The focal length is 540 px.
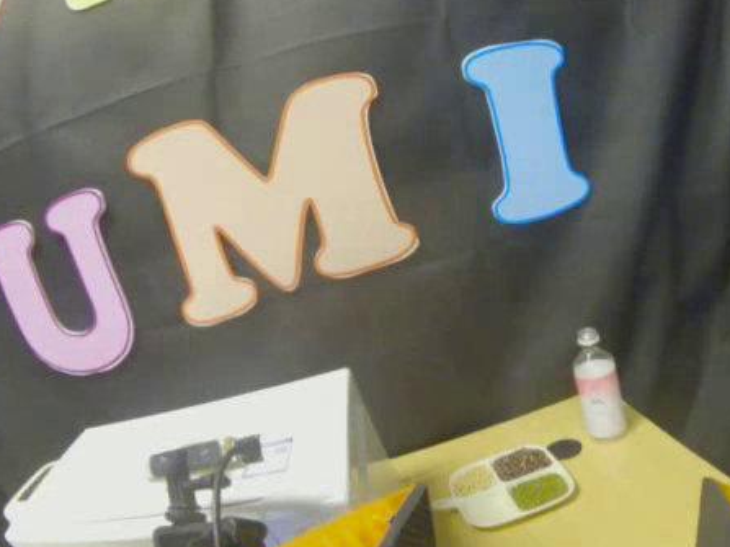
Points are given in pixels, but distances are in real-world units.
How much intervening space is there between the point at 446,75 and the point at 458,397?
0.541 meters

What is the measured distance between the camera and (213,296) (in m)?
0.739

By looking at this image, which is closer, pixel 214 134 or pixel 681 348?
pixel 214 134

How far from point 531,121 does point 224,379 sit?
62.4 centimetres

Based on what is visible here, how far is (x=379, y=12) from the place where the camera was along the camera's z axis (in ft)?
2.154

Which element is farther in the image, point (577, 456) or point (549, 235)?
point (549, 235)

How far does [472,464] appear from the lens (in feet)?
2.267

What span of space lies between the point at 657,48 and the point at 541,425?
0.702 m

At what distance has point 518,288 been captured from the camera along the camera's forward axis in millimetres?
752

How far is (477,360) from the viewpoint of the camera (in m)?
0.772

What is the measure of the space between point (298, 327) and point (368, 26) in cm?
48.4

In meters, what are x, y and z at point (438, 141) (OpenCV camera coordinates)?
(0.094, -0.206, 0.697)

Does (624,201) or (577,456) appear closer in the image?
(577,456)

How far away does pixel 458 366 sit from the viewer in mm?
770

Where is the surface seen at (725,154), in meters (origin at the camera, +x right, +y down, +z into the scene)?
(0.570, -0.232, 0.679)

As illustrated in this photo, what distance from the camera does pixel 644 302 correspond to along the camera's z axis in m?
0.757

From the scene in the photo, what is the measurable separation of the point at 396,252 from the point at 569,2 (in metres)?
0.501

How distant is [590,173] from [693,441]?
2.085ft

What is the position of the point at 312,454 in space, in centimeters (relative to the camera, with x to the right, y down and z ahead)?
(-5.6, 17.8, 44.1)

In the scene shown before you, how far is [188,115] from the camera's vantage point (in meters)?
0.684

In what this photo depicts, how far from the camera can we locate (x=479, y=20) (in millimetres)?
658
